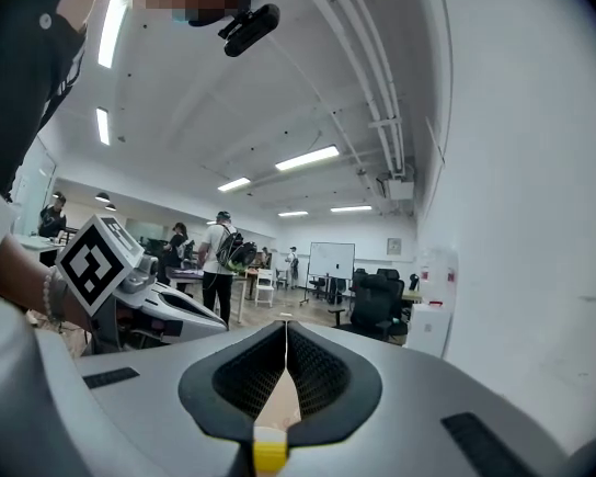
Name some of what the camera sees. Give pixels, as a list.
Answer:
- corn cob (270,452)

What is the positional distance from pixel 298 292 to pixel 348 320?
2115mm

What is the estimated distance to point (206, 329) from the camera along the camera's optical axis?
162 millimetres

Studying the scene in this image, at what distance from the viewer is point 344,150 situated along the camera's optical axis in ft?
10.591

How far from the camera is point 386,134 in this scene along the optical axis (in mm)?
2338

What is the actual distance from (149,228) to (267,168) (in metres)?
4.372

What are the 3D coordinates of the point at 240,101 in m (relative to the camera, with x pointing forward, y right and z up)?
(2.259, -0.980, 2.373)

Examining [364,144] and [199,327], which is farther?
[364,144]

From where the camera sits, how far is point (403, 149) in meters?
2.734

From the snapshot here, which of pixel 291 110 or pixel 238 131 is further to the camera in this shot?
pixel 238 131

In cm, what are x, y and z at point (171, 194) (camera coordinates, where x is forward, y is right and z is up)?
(429.1, -396.0, 137.2)

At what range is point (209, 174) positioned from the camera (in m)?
4.831

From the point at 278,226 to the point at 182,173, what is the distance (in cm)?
378.2

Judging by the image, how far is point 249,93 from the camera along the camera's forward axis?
2114mm

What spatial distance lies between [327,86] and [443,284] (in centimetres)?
281.5

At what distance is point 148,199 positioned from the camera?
381.5 centimetres

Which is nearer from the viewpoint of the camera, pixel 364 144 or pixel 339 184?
pixel 364 144

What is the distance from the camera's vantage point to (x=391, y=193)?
3484 mm
